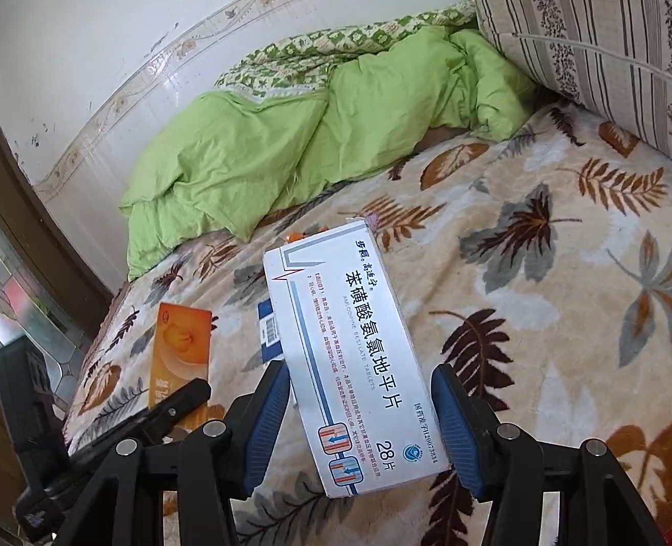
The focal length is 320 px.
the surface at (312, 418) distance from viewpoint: 0.111 metres.
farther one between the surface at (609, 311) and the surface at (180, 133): The surface at (180, 133).
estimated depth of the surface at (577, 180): 0.313 metres.
